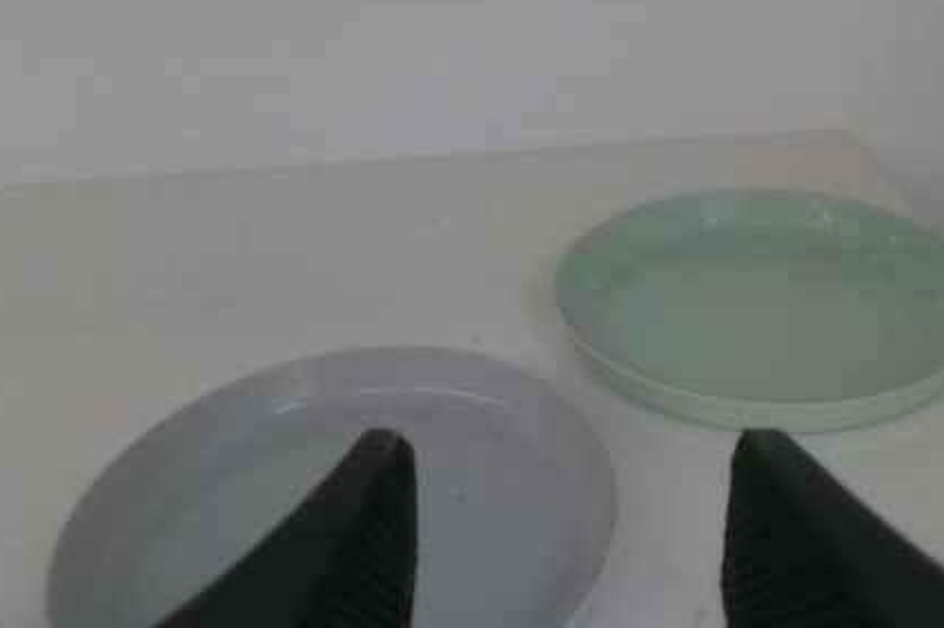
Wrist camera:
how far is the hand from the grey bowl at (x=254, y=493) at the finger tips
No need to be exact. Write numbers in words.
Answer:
Eleven inches
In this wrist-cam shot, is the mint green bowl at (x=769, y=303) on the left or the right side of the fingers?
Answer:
Right
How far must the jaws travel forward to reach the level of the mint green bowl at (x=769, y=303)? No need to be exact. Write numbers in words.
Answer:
Thirteen inches
